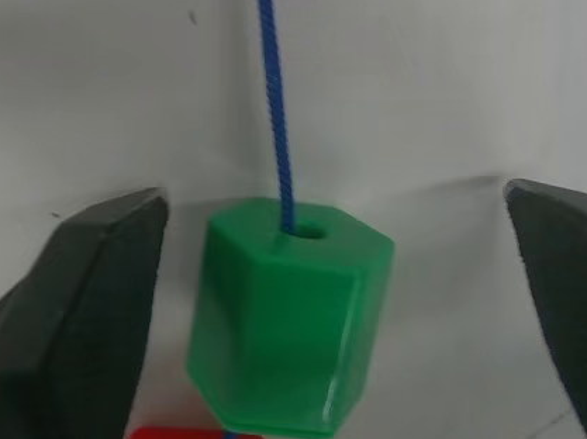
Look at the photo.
How wide is the green block where the fingers would close on it, in meters? Digits only.
0.030
